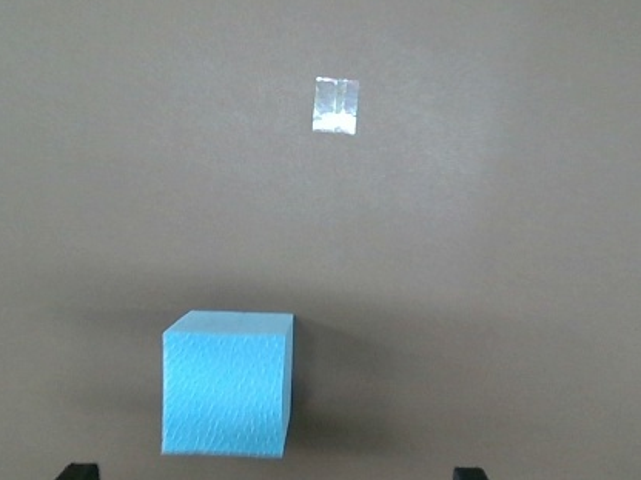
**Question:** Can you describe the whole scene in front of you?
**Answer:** A light blue block with a textured front face sits on a plain grey-brown surface, casting a soft shadow. Further up there is a small, shiny, silvery patch on the surface. Two dark tips, probably my gripper's, poke in at the bottom edge.

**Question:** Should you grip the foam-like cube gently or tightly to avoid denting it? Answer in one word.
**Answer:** Gently

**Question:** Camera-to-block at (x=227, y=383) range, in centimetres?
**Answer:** 28.1

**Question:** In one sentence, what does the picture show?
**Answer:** It shows a blue block and a small shiny silver patch on a plain grey-brown surface, with two dark tips at the bottom edge.

